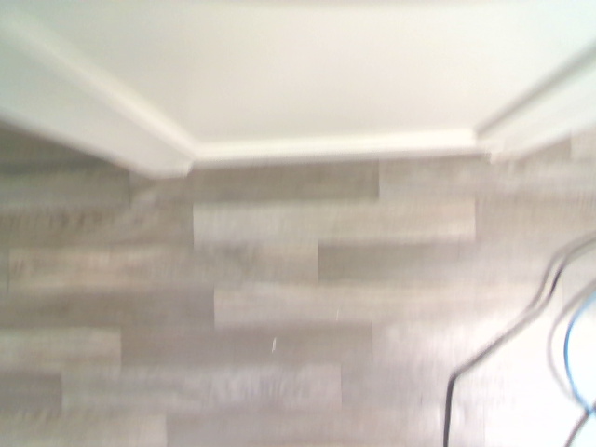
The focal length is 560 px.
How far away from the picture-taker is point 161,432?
886 millimetres

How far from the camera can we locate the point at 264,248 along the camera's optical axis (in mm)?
881

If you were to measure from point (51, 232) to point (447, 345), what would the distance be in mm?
639

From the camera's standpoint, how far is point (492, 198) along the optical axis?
0.870 metres

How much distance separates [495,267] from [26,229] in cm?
73.1

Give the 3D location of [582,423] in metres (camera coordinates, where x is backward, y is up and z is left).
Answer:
(-0.863, -0.310, -0.429)

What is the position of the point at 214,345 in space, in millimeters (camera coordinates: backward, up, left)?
(-884, -198, 132)

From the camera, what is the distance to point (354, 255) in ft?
2.875

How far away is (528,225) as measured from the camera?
34.18 inches

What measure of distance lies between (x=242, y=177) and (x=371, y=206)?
0.674 ft

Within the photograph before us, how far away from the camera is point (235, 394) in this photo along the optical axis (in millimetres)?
883

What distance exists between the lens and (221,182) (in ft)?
2.897

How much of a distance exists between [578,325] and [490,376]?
0.505 ft

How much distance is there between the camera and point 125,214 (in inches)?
34.95

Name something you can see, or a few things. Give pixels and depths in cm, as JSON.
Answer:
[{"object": "grey plank floor", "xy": [280, 307], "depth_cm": 88.0}]
